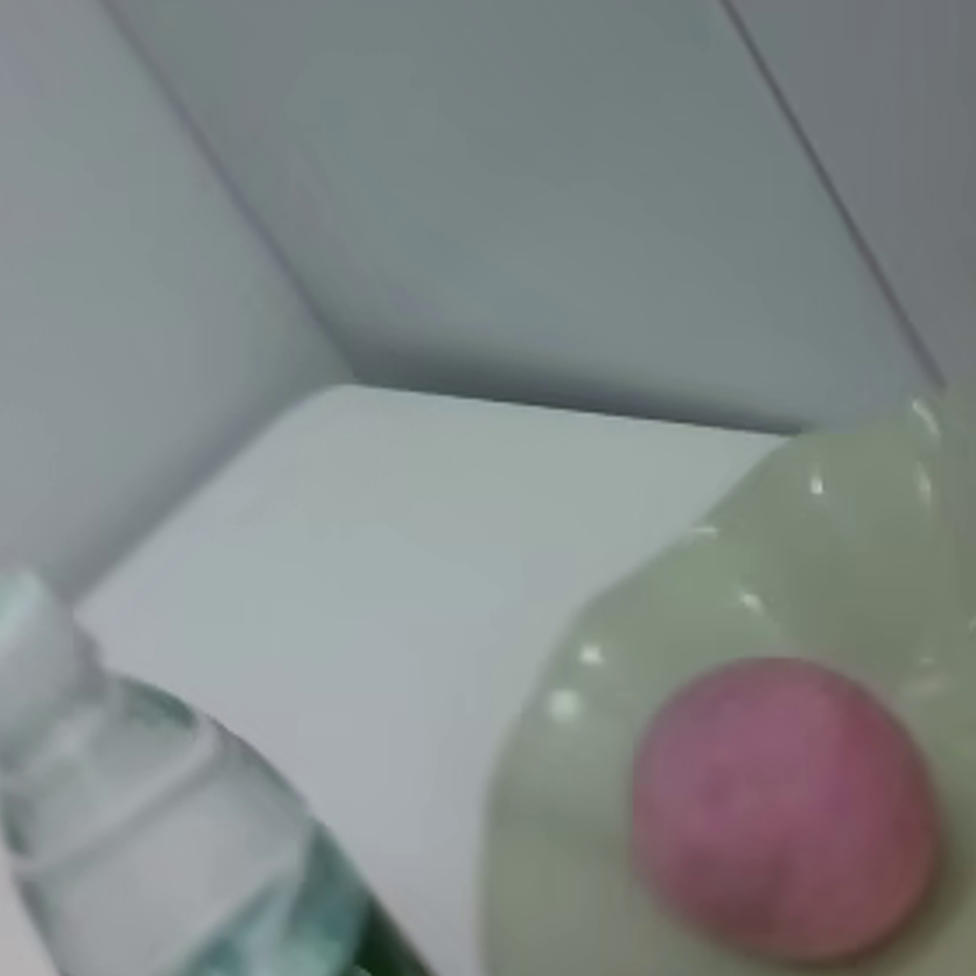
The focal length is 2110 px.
> If this photo were rotated a quarter turn counterclockwise, would the peach end up below or above the bottle @ <169, 900>?
A: above
B: below
A
> Suppose a fan blew on the bottle @ <169, 900> from the side that faces the centre of the picture. Which way would it get pushed, right or left?
A: right
B: left
B
> Would taping a card over the left half of the image leave the peach mostly uncovered?
A: no
B: yes
B
